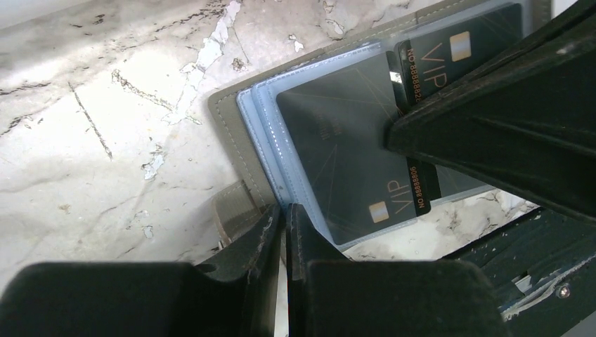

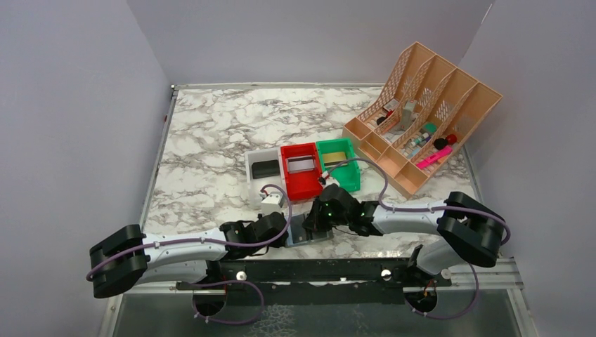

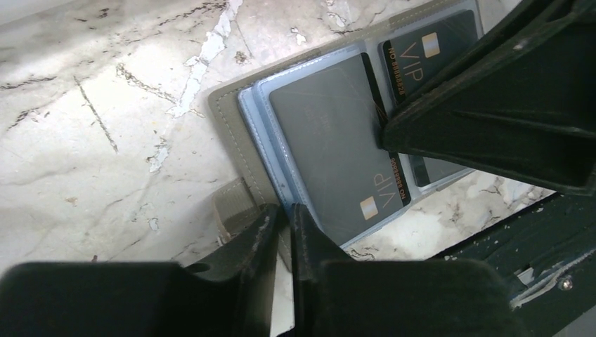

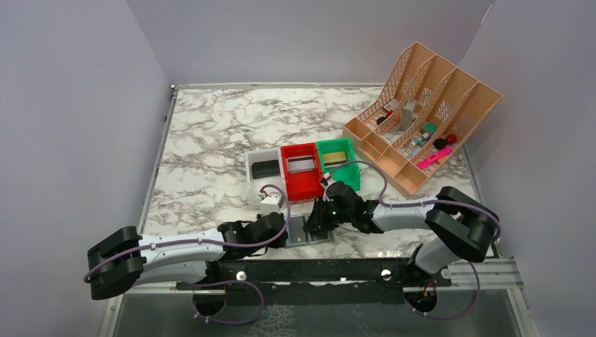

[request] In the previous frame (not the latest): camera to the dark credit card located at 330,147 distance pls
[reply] 0.148 m
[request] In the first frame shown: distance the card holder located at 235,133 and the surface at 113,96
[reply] 0.051 m
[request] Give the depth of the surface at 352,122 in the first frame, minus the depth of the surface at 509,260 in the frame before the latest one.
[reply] -0.088 m
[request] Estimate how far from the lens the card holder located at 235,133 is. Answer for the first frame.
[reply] 0.139 m
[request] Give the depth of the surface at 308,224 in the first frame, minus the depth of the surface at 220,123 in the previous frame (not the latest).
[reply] -0.027 m
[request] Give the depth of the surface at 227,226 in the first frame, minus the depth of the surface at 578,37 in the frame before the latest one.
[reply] 0.045 m
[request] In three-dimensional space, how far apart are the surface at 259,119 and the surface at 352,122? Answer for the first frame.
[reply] 0.043 m
